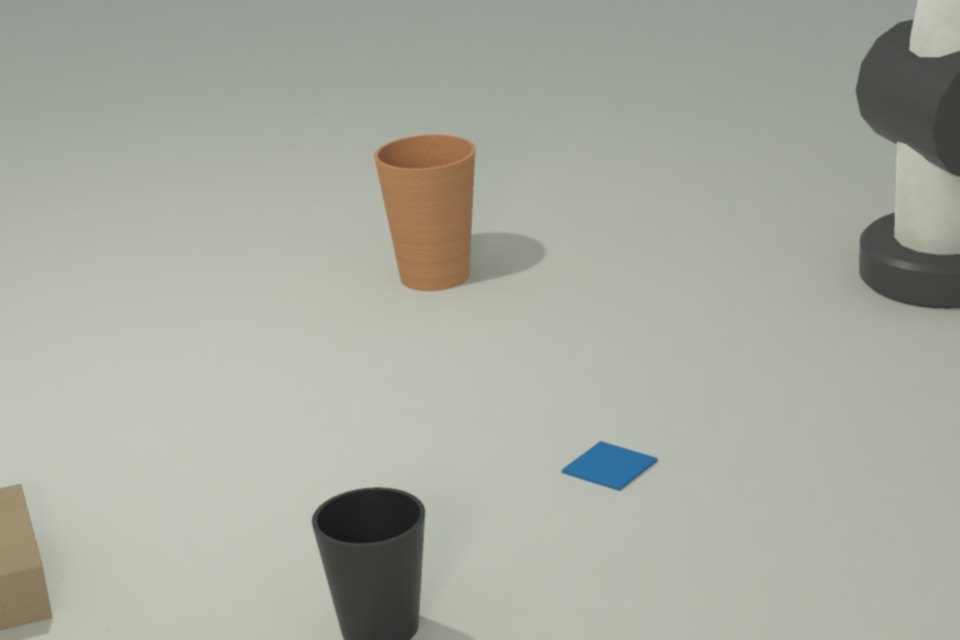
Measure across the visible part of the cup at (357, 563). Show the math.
Real span ≈ 5.7 cm
Edges: (322, 563), (422, 563)
Apparent span = 422 − 322 = 100 px
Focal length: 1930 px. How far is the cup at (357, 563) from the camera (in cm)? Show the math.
Distance from the camera = focal length × real span ÷ apparent span = 1930 × 5.7 ÷ 100 = 110.0 cm
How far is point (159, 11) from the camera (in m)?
2.386
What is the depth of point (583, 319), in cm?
149.8
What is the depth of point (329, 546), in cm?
108.0
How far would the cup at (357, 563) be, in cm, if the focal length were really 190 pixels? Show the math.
Distance from the camera = focal length × real span ÷ apparent span = 190 × 5.7 ÷ 100 = 10.8 cm
